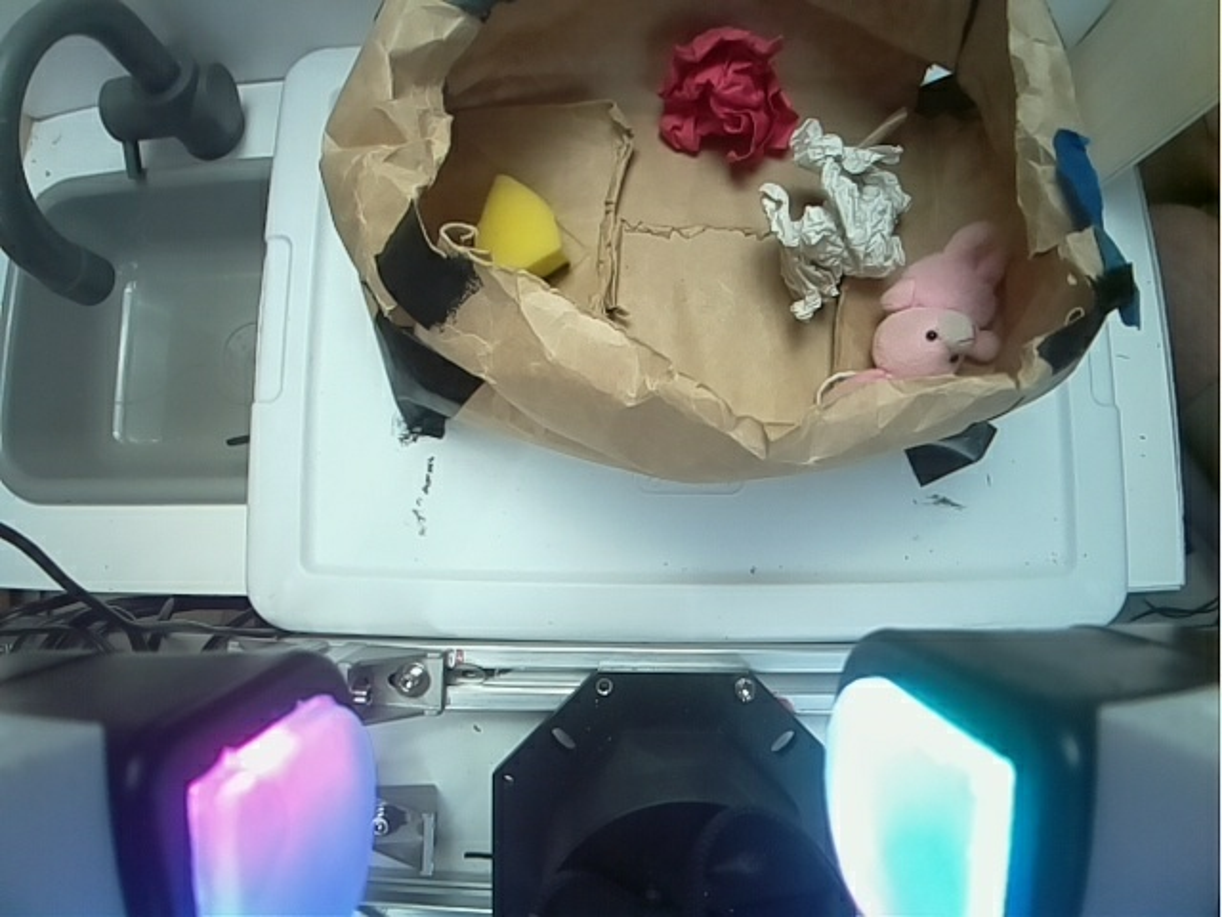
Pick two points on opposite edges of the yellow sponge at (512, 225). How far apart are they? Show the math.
Actual size ≈ 3.7 cm
Opposite edges: (482, 214), (564, 246)
Size in the image = √((564 - 482)² + (246 - 214)²) = 88 px
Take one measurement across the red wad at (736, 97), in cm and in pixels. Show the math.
Actual size ≈ 6.3 cm
Opposite edges: (665, 78), (798, 115)
Size in the image = √((798 - 665)² + (115 - 78)²) = 138 px
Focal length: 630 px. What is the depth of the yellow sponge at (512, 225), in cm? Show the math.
Distance from the camera = focal length × actual size / size in the image = 630 × 3.7 / 88 = 26.5 cm
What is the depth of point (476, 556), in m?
0.289
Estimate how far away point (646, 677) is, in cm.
27.7
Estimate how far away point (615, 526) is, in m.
0.288
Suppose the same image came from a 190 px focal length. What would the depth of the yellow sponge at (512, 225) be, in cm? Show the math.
Distance from the camera = focal length × actual size / size in the image = 190 × 3.7 / 88 = 8.0 cm
